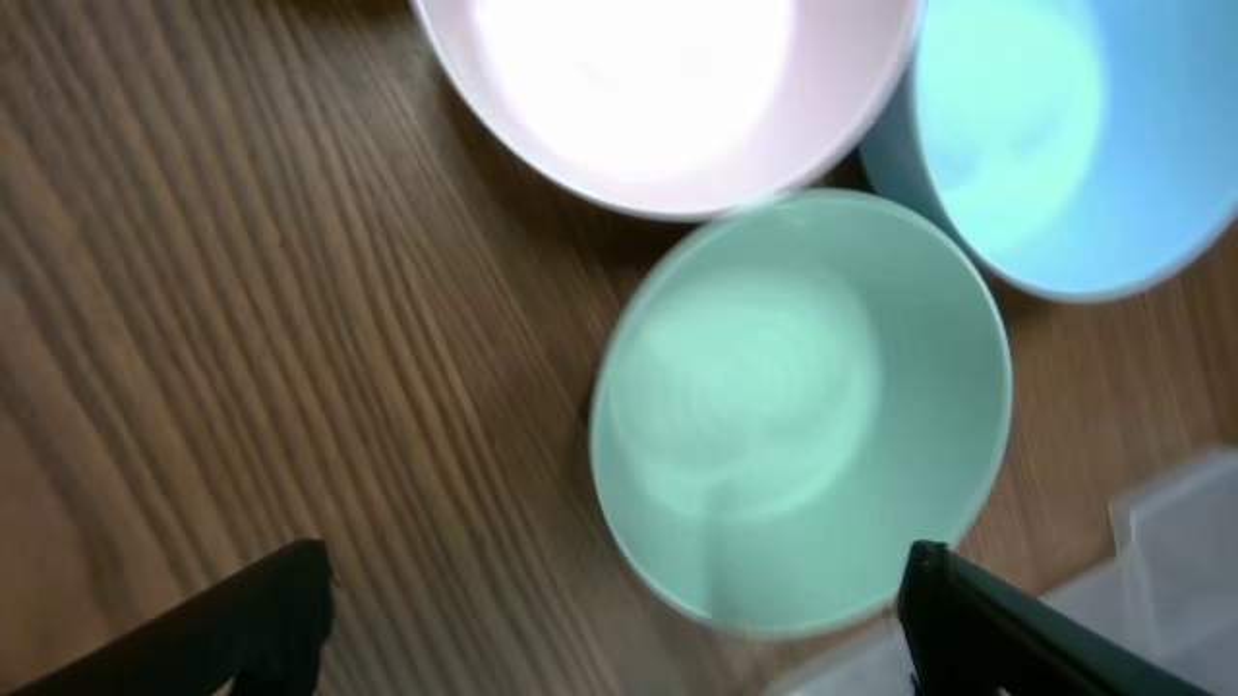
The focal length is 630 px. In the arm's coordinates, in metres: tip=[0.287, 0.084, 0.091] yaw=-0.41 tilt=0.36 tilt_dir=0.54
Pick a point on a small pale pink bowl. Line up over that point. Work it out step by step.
Small pale pink bowl: at (681, 107)
Where the gripper would land: (545, 405)
Offset right in the picture ≈ 0.041 m
Offset up in the picture ≈ 0.090 m
Picture right, in the arm's axes = (cos(yaw), sin(yaw)) = (cos(-0.41), sin(-0.41)) = (0.917, -0.399)
Picture up, in the arm's axes = (-sin(yaw), cos(yaw)) = (0.399, 0.917)
Move = offset right × picture right + offset up × picture up = 0.041 × (0.917, -0.399) + 0.090 × (0.399, 0.917) = (0.074, 0.066) m
New position = tip + move = (0.287, 0.084) + (0.074, 0.066) = (0.361, 0.150) m
Length of the move = √(0.074² + 0.066²) = 0.099 m
Lined up before the move (within 0.02 m)? 0.099 ≥ 0.02, so no
